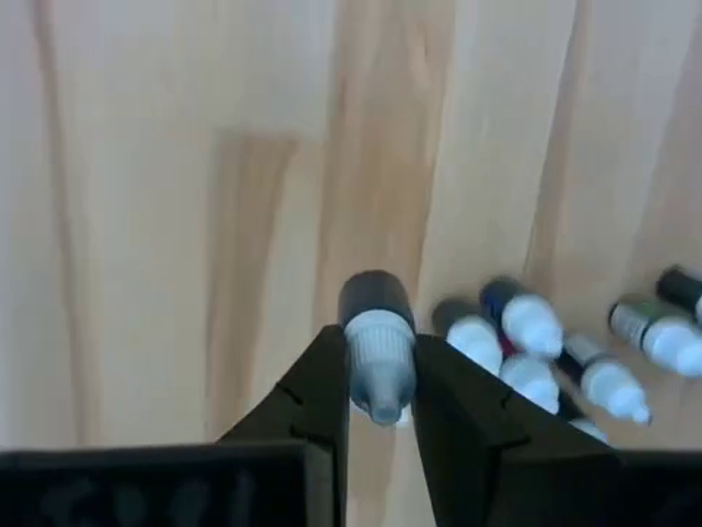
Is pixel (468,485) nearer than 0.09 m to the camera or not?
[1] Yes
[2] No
[1]
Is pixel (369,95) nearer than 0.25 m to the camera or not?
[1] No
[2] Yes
[2]
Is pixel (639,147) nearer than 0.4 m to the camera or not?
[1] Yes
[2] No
[1]
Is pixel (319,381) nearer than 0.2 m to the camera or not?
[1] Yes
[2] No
[1]
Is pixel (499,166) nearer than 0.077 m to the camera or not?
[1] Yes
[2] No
[2]
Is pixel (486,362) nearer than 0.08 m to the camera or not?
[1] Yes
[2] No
[2]
